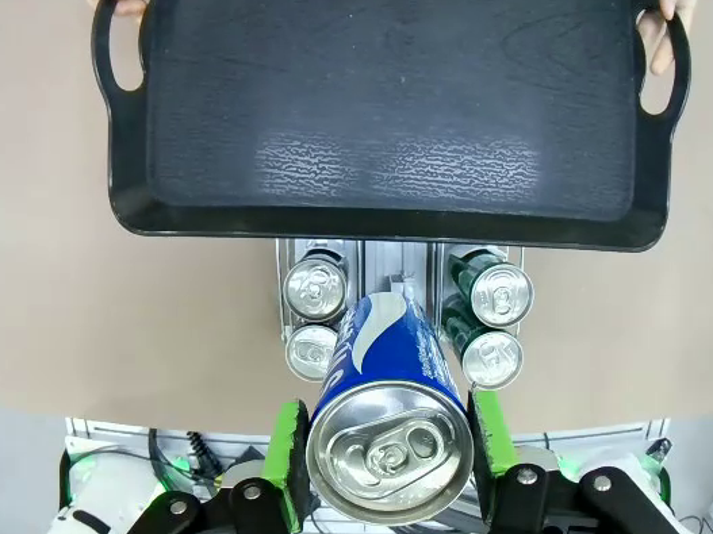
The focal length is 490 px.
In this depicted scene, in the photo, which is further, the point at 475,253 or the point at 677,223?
the point at 677,223

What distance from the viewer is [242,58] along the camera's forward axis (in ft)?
0.997

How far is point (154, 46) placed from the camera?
0.985ft

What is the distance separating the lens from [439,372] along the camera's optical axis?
14.9 centimetres

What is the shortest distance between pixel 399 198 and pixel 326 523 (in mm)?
631

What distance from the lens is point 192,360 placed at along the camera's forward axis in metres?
0.540

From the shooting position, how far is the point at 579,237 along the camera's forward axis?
30.3cm

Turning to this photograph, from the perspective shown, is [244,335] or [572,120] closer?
[572,120]

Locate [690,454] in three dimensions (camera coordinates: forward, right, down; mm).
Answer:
(1541, 1348, 736)

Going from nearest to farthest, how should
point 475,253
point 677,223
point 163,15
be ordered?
point 163,15
point 475,253
point 677,223

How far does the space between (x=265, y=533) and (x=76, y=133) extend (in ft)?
1.806

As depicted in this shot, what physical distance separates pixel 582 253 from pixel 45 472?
2046mm

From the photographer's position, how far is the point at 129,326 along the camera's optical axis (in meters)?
0.534

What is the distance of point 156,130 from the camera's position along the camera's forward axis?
1.034ft

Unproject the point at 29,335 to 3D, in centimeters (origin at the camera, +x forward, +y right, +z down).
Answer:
(54.1, -43.1, 8.6)

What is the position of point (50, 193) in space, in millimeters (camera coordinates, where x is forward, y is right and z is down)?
(507, -367, -92)

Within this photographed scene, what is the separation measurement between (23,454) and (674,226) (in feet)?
7.242

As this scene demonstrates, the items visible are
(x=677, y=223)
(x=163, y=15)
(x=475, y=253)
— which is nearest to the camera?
(x=163, y=15)

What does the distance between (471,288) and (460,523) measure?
19.46 inches

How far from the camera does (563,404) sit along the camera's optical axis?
54.1 cm

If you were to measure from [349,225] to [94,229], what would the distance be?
36.2 cm

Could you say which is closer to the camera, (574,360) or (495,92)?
(495,92)

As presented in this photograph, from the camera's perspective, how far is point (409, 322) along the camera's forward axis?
199mm
